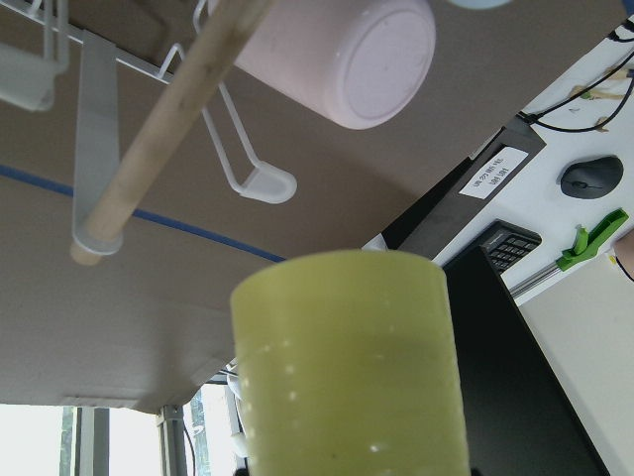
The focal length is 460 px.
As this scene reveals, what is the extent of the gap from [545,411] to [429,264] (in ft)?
1.231

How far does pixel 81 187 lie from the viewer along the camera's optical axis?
0.198 metres

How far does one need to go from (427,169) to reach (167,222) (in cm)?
26.3

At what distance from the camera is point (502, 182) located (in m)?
0.588

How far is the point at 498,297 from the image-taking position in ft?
1.687

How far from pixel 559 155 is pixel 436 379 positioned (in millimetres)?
652

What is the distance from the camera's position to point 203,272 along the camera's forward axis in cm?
50.4

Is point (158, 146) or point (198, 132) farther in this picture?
point (198, 132)

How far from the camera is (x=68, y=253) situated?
42.7cm

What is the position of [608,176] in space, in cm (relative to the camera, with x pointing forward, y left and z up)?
(71.1, -45.2, 9.4)

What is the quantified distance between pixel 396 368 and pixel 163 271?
1.307 ft

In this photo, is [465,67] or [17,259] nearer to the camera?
[465,67]

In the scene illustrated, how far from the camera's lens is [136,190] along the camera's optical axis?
0.564ft

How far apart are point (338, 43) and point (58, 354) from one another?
21.28 inches

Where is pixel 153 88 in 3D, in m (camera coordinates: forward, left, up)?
(0.325, 0.117, 0.105)

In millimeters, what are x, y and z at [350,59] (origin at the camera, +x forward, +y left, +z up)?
(169, -12, 66)

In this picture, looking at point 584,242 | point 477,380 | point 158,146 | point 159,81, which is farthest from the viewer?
point 584,242

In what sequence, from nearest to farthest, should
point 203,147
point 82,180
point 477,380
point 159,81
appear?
point 82,180
point 159,81
point 203,147
point 477,380

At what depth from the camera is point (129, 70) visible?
310 mm

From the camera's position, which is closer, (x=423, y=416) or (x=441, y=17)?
(x=423, y=416)

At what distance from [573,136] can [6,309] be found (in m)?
0.742

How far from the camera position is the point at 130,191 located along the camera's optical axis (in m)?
0.172

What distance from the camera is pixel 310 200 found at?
1.516 feet
